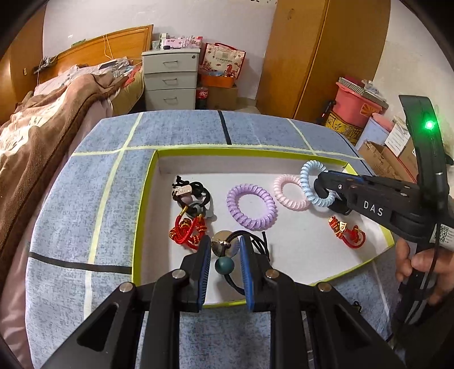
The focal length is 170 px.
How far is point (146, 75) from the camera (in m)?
0.906
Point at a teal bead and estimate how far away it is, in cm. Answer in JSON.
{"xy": [224, 265], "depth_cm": 11.1}
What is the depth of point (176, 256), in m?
0.137
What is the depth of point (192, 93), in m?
1.114
